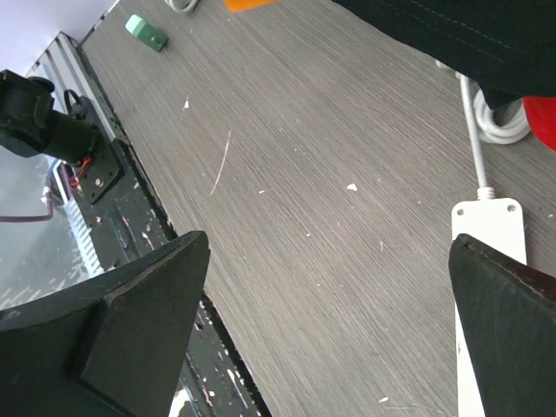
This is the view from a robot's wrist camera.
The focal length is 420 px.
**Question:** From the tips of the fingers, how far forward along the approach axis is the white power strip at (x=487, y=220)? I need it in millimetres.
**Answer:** It's 104 millimetres.

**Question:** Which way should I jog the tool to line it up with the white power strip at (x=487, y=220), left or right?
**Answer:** Right!

